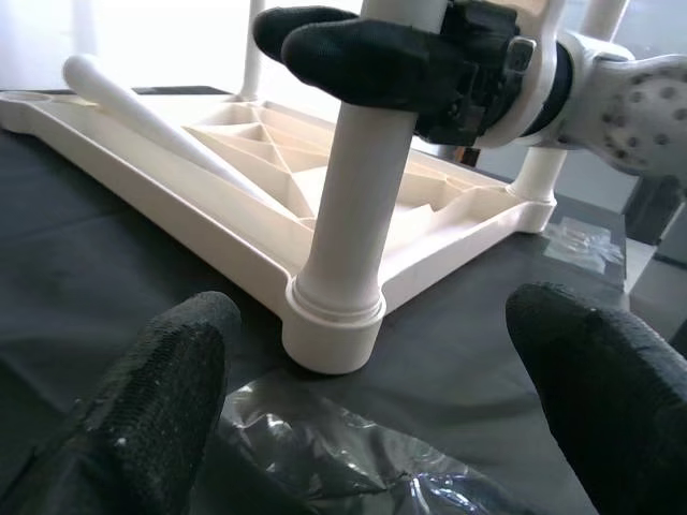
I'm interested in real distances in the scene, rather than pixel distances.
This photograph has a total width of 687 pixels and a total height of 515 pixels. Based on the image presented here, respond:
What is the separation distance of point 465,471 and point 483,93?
17.7 centimetres

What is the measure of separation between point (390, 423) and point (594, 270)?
0.325 meters

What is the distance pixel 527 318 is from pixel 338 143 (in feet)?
0.431

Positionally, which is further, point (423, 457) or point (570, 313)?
point (423, 457)

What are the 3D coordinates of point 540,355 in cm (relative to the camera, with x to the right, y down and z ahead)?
(3.8, 2.0, 8.8)

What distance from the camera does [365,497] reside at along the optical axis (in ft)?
0.626

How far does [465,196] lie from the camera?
0.497 meters

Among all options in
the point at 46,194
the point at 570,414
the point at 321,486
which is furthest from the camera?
the point at 46,194

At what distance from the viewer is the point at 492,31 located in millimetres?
188

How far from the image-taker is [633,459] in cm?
6.3

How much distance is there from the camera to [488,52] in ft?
0.608

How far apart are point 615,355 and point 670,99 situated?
0.210 metres

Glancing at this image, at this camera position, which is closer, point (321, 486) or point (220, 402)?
point (220, 402)

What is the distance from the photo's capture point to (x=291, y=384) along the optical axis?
24.1cm

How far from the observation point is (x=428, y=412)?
0.795ft

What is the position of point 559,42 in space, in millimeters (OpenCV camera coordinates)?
(105, -108, 220)

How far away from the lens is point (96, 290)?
278 mm

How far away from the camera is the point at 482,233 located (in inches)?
16.11

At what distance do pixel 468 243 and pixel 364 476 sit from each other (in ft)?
0.791

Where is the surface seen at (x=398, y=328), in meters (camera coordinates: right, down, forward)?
(0.033, 0.050, 0.304)

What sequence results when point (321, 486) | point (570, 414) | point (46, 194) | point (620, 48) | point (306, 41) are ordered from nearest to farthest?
point (570, 414) < point (306, 41) < point (321, 486) < point (620, 48) < point (46, 194)

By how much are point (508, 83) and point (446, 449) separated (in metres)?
0.178

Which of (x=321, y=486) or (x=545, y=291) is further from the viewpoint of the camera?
(x=321, y=486)
